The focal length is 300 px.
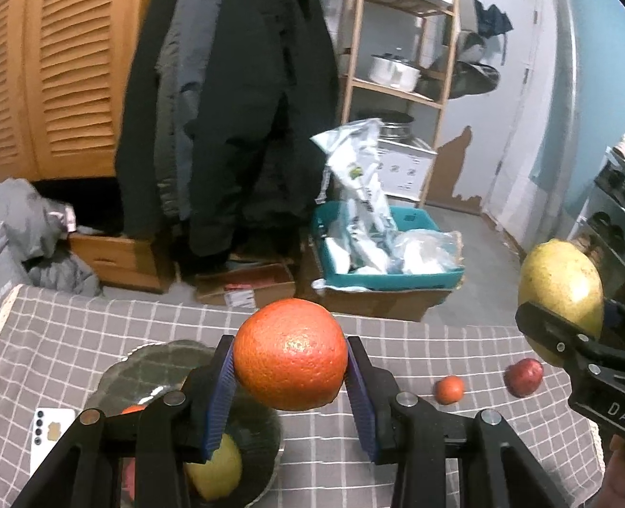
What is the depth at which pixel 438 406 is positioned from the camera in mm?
372

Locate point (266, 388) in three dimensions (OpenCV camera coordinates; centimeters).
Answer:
(-1.5, 4.4, 8.8)

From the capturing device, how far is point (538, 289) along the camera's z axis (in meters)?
0.13

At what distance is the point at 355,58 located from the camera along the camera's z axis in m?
0.64

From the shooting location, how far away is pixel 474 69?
0.66m

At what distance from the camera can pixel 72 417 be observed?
245 mm

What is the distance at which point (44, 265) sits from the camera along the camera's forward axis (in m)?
0.57

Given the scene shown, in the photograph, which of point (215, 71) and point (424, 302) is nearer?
point (215, 71)

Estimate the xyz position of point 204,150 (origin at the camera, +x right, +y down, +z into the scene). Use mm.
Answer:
(-195, -193, 489)

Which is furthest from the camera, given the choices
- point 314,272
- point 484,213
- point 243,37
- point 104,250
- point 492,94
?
point 484,213

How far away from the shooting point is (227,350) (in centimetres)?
9.6

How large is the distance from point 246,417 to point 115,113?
67.9cm

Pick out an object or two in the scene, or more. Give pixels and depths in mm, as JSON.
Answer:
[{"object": "plate", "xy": [147, 365], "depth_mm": 344}]

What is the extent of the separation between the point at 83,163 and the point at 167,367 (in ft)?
2.00

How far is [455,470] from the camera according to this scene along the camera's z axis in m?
0.29

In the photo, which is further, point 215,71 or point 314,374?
point 215,71

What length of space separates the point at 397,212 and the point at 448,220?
1050mm

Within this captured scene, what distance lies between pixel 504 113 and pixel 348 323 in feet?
5.97
